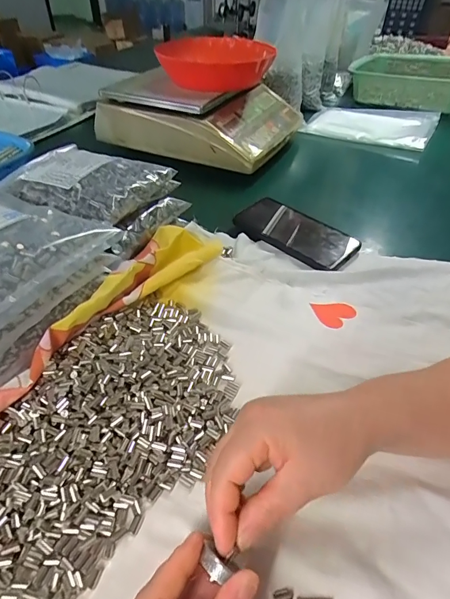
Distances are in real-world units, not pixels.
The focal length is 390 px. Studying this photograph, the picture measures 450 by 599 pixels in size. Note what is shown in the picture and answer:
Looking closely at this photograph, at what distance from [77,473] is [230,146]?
51.9cm

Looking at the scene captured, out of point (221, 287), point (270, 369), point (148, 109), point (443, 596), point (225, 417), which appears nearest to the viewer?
point (443, 596)

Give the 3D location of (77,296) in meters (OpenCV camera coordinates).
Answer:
(-0.143, -0.003, 0.374)

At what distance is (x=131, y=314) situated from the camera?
15.80 inches

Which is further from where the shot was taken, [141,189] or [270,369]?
[141,189]

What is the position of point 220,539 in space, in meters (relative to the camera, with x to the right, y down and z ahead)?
(-0.003, 0.128, 0.206)

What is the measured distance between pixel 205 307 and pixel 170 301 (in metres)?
0.041

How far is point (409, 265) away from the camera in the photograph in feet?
1.543

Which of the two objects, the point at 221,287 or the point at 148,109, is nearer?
the point at 221,287

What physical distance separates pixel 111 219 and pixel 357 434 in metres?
0.309

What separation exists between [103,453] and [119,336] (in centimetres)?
11.7

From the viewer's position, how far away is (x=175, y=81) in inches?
26.85

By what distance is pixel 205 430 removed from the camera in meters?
0.304

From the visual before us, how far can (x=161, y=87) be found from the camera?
2.239ft

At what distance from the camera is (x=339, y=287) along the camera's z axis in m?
0.440

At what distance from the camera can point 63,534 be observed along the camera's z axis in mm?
256

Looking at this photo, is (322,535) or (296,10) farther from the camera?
(296,10)

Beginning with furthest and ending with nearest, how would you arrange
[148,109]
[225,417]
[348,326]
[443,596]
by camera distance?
[148,109], [348,326], [225,417], [443,596]

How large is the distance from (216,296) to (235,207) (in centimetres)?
31.5

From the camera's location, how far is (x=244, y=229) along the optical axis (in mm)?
518

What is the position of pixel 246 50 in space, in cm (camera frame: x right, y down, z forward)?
(3.9, -45.0, 69.5)

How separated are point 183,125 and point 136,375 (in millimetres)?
449

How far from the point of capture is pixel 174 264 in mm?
429
